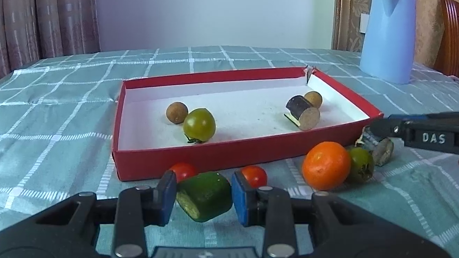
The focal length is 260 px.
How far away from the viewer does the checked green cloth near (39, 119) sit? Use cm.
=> 32.6 cm.
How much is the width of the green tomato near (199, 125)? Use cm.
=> 3.4 cm.
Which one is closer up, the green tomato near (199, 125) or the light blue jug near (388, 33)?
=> The green tomato.
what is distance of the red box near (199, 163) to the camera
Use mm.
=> 224 mm.
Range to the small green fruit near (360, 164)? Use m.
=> 0.203 m.
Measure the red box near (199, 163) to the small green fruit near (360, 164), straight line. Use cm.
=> 14.8 cm.
